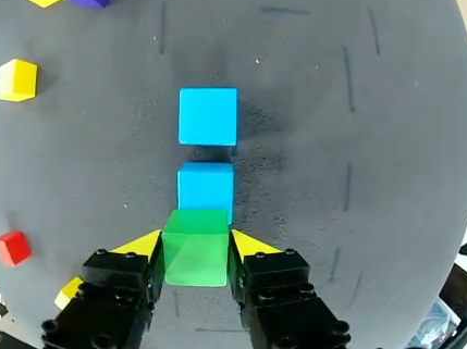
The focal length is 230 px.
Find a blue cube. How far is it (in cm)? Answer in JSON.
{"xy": [208, 109], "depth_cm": 11.8}
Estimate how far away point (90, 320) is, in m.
0.048
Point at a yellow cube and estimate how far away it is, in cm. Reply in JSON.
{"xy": [16, 82], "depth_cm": 13.8}
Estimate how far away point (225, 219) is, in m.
0.104
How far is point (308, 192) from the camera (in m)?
0.143
